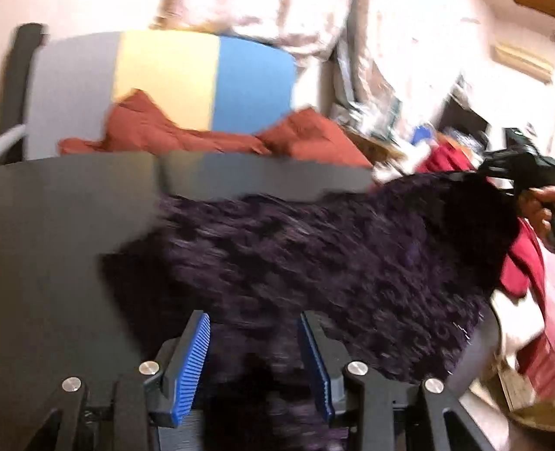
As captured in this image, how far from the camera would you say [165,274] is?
0.550 feet

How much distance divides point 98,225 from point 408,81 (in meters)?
1.874

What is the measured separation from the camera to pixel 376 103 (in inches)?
54.11

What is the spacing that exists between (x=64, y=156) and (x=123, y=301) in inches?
10.96

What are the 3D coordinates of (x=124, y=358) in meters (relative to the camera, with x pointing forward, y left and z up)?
(0.115, 0.083, -0.072)

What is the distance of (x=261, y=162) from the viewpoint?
15.30 inches

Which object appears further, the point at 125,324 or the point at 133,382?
the point at 125,324

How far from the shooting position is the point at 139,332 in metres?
0.131

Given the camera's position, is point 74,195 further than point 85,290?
Yes

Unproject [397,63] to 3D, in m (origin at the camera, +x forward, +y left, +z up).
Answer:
(1.309, -0.756, 1.008)

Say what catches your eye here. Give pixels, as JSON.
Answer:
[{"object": "purple garment", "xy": [324, 264]}, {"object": "tabletop", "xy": [20, 247]}]

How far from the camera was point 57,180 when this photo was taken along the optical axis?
22.9 cm

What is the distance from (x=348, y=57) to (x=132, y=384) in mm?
1624

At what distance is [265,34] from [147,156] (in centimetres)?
97.8

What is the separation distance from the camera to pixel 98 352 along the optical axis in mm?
113

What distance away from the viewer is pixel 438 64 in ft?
5.263

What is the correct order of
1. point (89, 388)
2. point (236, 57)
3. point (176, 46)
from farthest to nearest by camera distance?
point (236, 57) > point (176, 46) > point (89, 388)

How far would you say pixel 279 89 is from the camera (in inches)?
41.99
